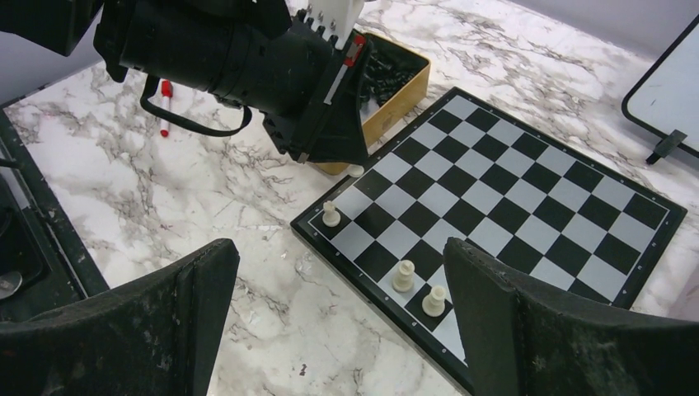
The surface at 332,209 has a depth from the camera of 35 cm.
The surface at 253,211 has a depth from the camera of 40 cm.
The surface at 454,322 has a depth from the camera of 31 cm.
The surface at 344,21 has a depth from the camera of 22 cm.
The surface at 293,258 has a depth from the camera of 37 cm.
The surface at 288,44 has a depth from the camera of 22 cm.
